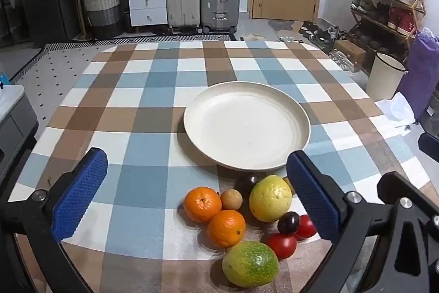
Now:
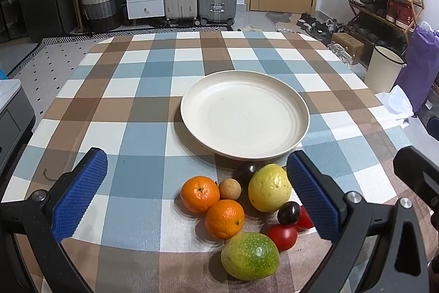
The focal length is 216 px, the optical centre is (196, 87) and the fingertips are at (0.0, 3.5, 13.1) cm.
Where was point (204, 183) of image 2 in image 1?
[207, 194]
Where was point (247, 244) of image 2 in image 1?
[248, 252]
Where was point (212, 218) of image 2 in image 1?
[214, 228]
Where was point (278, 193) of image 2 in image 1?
[279, 204]
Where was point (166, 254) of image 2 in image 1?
[169, 262]
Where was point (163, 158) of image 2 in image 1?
[166, 168]
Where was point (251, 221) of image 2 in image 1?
[251, 230]
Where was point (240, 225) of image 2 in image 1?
[241, 235]
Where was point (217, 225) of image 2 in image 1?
[219, 234]
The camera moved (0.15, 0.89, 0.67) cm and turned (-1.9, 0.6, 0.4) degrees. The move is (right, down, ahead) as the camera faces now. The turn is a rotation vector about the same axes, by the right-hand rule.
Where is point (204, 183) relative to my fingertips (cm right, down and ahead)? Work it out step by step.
Match in image 1: (207, 194)
Lens distortion: too large to triangulate
Depth: about 26.5 cm
Right of the camera: about 1.1 cm
Down from the camera: about 12.7 cm
Offset = (right, down, depth) - fingertips = (1.1, 12.7, 26.5) - (0.0, 3.5, 13.1) = (1.1, 9.2, 13.4) cm
Would the fingertips close on that exact spot? no
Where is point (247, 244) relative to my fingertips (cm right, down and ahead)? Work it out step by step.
Match in image 1: (248, 252)
Lens distortion: too large to triangulate
Depth: about 18.0 cm
Right of the camera: about 5.4 cm
Down from the camera: about 16.7 cm
Offset = (right, down, depth) - fingertips = (5.4, 16.7, 18.0) - (0.0, 3.5, 13.1) = (5.4, 13.2, 4.9) cm
Would the fingertips close on that exact spot? no
